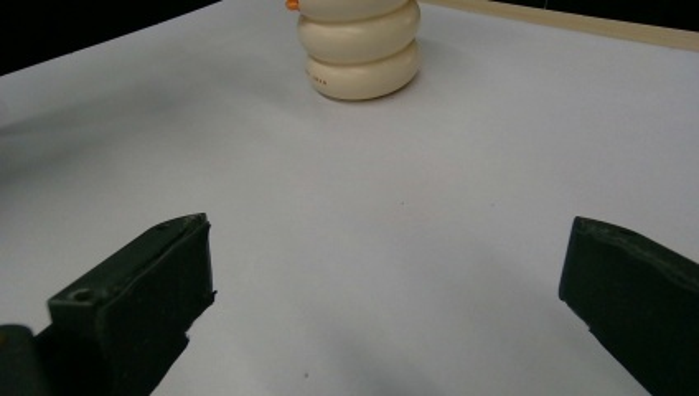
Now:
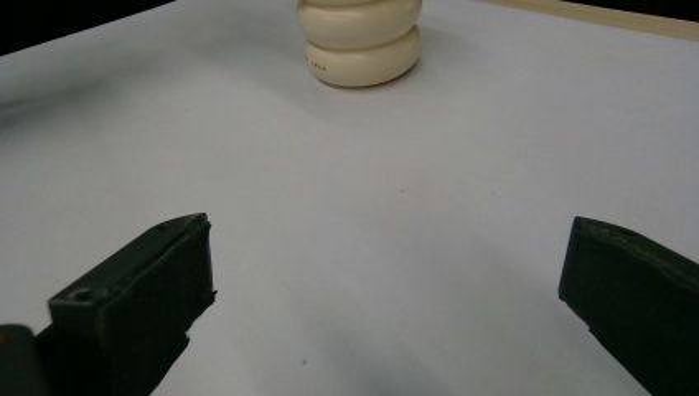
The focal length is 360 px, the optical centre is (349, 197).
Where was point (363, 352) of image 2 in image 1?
[367, 362]
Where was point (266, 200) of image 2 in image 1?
[269, 212]
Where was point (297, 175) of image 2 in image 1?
[300, 187]
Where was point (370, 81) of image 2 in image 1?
[370, 94]
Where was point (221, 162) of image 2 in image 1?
[225, 175]
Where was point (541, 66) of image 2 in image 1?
[538, 78]
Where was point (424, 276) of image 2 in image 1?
[426, 286]
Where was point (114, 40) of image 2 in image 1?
[119, 56]
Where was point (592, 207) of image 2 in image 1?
[592, 211]
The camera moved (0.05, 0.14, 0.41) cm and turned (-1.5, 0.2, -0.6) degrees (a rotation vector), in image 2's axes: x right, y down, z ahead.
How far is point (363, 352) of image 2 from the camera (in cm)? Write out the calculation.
Match in image 1: (367, 362)
Lens distortion: small
Corrected for the turn = (367, 362) rotated by (1.5, -0.2, 0.6) degrees = (364, 351)
Parallax in x = 364 - 363 = 1 px, too small to triangulate
Depth by eye ≈ 15.2 cm
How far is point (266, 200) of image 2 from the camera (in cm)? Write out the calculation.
Match in image 1: (269, 212)
Lens distortion: small
Corrected for the turn = (269, 212) rotated by (1.5, -0.2, 0.6) degrees = (268, 202)
Parallax in x = 268 - 266 = 2 px, too small to triangulate
Depth by eye ≈ 22.4 cm
